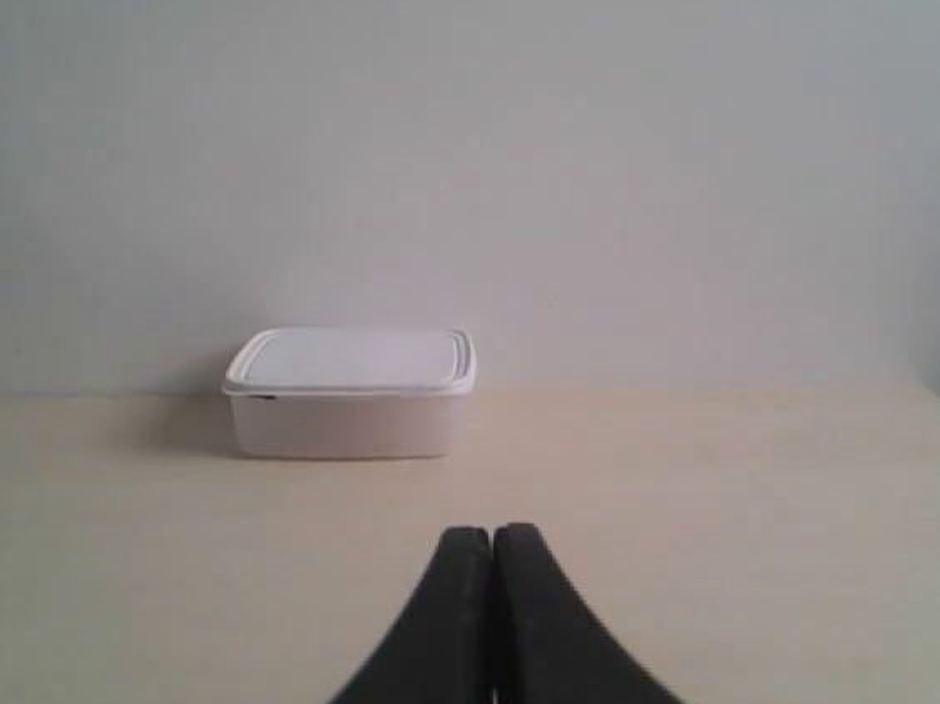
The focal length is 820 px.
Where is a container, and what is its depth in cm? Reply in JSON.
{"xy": [348, 395], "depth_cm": 59.4}
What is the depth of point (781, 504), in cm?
56.5
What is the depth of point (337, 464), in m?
0.62
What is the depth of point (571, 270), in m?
0.70
